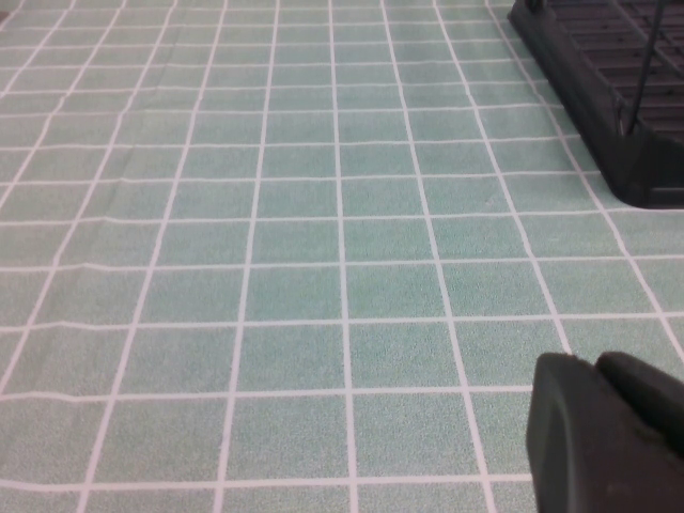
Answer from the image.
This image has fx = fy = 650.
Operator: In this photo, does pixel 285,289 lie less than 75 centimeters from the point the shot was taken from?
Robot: yes
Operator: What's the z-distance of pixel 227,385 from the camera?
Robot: 27.5 centimeters
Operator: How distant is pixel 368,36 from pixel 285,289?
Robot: 33.1 centimeters
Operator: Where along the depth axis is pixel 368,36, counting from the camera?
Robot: 56.9 centimeters
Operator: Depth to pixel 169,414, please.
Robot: 26.5 centimeters
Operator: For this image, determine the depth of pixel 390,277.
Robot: 32.5 centimeters
